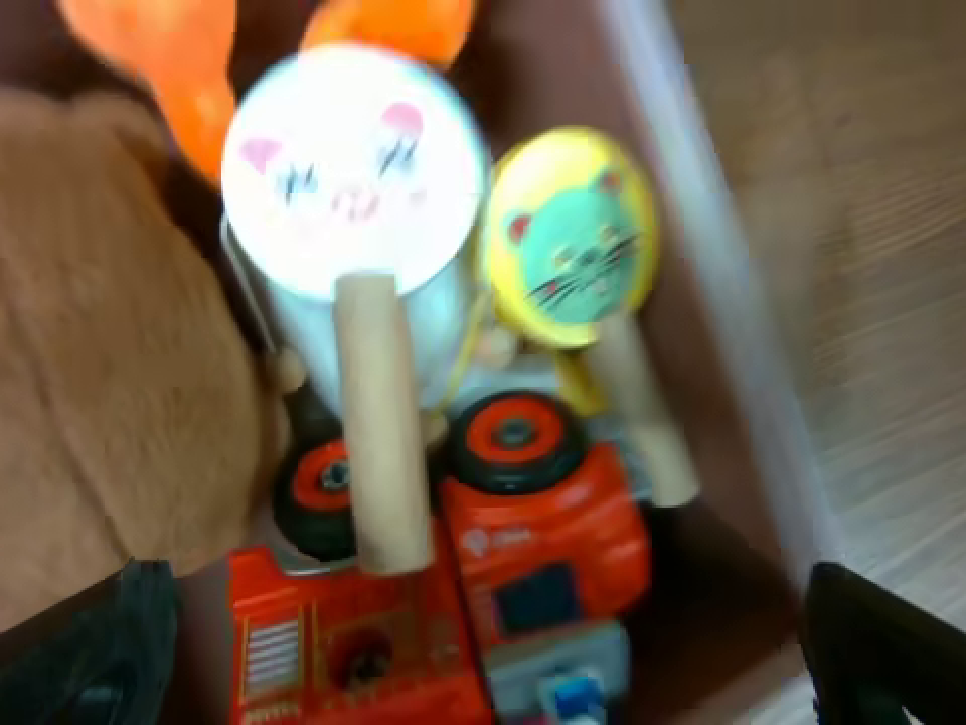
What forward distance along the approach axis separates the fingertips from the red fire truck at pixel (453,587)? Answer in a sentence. The red fire truck at pixel (453,587) lies ahead of the gripper tips, along the gripper axis, by 1.1 in.
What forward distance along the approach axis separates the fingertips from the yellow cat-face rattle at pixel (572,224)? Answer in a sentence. The yellow cat-face rattle at pixel (572,224) lies ahead of the gripper tips, along the gripper axis, by 3.0 in.
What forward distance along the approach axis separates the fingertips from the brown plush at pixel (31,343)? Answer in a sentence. The brown plush at pixel (31,343) lies ahead of the gripper tips, along the gripper axis, by 0.9 in.
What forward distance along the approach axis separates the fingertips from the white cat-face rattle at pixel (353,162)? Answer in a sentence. The white cat-face rattle at pixel (353,162) lies ahead of the gripper tips, along the gripper axis, by 2.3 in.
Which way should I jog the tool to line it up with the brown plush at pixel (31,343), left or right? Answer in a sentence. From the hand's current position, the brown plush at pixel (31,343) is to the left.
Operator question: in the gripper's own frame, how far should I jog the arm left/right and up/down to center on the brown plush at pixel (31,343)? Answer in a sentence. The gripper should go 2.8 in to the left and 1.2 in up.
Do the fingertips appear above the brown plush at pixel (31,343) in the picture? No.
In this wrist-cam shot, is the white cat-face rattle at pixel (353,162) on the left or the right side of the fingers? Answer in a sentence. In the photo, the white cat-face rattle at pixel (353,162) is found to the left of the gripper.
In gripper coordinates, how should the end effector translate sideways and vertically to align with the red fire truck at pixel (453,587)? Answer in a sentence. Move the gripper 0.3 in to the left and 1.0 in down.
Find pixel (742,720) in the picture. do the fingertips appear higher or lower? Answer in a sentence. In the picture, the fingertips appear higher than pixel (742,720).
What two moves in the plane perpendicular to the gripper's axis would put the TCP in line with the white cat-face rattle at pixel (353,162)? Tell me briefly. Shift 1.0 in to the left and 2.0 in up.
